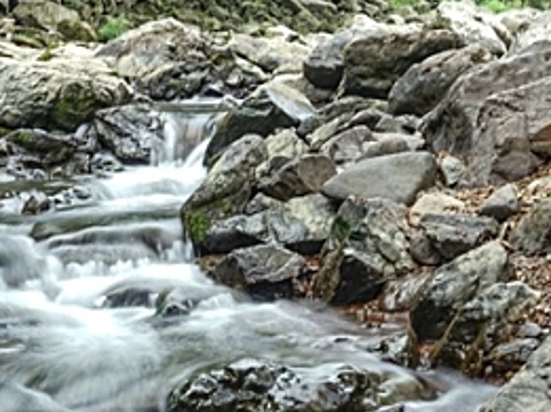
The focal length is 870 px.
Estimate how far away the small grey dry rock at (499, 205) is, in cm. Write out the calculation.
Endpoints: (479, 207), (520, 207)
Physical size ≈ 30.3 cm
Size in pixels = 520 − 479 = 41 px
Distance = focal length × physical size / size in pixels = 870 × 30.3 / 41 = 643.0 cm
